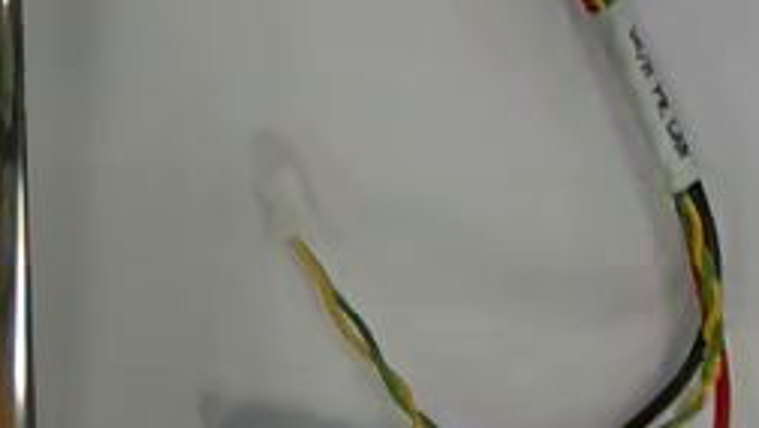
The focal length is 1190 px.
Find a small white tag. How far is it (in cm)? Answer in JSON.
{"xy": [640, 67], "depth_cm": 14.5}
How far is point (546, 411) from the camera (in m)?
0.16
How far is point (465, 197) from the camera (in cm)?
15.2
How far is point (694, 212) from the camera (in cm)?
14.5
